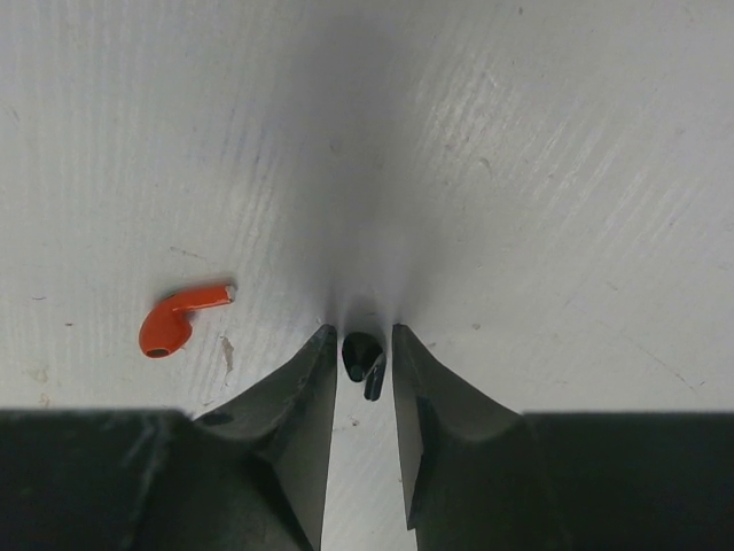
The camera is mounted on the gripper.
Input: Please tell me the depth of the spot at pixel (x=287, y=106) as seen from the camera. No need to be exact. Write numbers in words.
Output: Four inches.
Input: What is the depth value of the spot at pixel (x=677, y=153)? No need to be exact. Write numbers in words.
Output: Five inches.
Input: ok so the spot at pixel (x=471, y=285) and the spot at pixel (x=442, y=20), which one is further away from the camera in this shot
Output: The spot at pixel (x=471, y=285).
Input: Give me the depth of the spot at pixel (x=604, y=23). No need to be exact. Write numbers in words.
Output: Four inches.
